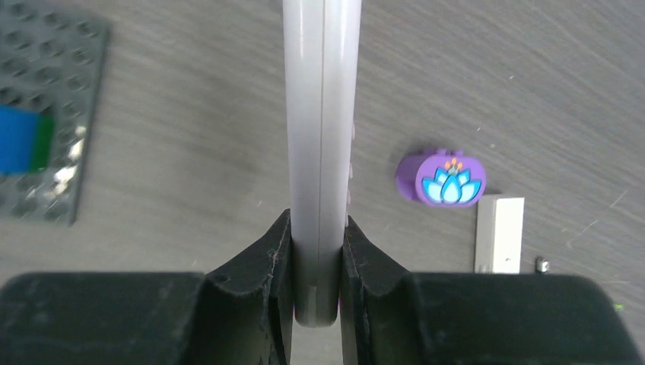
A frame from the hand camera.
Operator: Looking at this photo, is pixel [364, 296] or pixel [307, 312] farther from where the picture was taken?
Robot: Pixel [307, 312]
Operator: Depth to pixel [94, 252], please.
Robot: ~21.5 centimetres
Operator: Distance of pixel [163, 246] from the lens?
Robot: ~22.7 centimetres
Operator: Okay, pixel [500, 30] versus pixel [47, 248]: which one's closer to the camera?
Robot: Pixel [47, 248]
